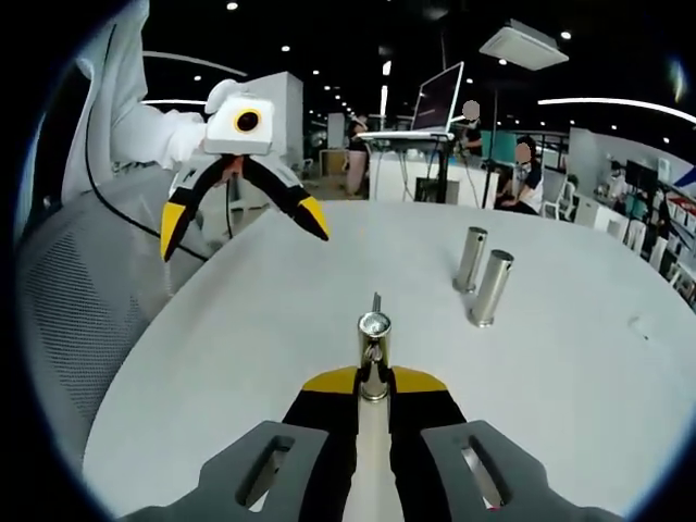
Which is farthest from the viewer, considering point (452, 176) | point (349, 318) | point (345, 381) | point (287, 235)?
point (452, 176)

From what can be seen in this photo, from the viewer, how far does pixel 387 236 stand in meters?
0.335

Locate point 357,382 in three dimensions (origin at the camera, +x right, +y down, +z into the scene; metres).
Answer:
(-0.002, 0.051, 0.092)

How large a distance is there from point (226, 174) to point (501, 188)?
2.335 meters

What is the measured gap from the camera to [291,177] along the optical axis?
0.232 meters

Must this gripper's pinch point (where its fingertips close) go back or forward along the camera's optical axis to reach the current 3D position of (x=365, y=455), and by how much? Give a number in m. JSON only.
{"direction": "back", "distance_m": 0.036}

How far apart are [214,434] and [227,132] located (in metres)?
0.247

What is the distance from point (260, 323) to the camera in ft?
0.574

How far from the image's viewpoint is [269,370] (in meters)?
0.136

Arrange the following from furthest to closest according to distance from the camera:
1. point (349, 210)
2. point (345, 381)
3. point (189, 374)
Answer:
point (349, 210), point (189, 374), point (345, 381)

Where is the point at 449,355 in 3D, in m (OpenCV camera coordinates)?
(0.063, 0.064, 0.149)

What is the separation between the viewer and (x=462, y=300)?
0.204 meters

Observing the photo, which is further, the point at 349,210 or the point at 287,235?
the point at 349,210

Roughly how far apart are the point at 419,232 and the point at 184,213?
1.029 feet

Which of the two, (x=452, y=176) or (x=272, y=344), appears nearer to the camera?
(x=272, y=344)

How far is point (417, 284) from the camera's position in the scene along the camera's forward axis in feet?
0.750

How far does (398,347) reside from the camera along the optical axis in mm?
158

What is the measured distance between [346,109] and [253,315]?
5.414m

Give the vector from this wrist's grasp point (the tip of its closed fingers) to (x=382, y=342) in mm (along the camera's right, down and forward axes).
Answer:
(4, -32, -37)

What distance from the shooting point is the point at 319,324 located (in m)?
0.178

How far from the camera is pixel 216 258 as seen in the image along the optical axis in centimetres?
27.5

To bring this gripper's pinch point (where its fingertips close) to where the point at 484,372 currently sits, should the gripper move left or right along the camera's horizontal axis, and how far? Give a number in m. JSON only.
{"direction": "right", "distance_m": 0.081}

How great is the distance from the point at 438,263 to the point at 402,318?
108 mm

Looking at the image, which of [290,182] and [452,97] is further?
[452,97]

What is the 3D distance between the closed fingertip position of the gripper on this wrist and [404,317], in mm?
72

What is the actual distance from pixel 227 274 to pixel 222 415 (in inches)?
6.96

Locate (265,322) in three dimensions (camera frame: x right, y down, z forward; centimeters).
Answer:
(-7.9, 4.6, 17.7)
